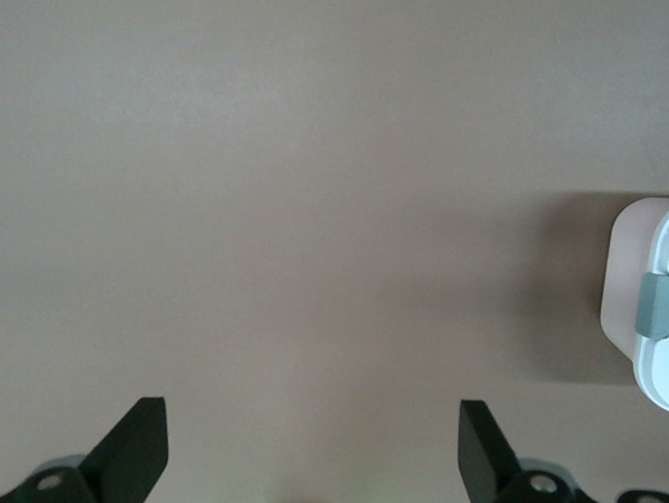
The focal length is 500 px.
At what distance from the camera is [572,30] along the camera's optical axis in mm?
582

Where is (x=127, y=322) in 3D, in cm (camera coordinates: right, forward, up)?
(-27.9, 67.6, -9.6)

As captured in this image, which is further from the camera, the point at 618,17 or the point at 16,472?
the point at 16,472

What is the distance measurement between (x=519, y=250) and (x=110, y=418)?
60.6 centimetres

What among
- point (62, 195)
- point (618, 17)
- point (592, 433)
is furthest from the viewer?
point (592, 433)

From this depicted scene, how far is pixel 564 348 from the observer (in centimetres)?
66.2

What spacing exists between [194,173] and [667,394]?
0.591 m

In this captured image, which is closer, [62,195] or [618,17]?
[618,17]

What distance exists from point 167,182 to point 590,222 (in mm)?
544

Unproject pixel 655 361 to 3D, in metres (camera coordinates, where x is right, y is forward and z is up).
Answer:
(0.326, 0.497, -0.111)

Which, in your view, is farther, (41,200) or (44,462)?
(44,462)

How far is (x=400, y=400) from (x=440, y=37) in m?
0.474

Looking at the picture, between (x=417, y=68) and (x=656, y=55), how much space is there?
0.291m

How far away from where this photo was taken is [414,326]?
66.3 cm

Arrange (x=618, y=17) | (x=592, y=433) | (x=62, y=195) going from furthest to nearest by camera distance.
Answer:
(x=592, y=433) → (x=62, y=195) → (x=618, y=17)

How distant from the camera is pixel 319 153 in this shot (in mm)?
622

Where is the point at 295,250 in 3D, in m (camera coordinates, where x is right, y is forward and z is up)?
(-0.050, 0.648, 0.001)

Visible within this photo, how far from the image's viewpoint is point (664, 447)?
0.686 metres

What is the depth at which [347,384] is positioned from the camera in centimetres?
68.3

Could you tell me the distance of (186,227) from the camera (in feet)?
2.122

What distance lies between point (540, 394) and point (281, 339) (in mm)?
361

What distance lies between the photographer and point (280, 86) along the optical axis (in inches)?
23.90

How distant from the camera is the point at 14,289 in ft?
2.204
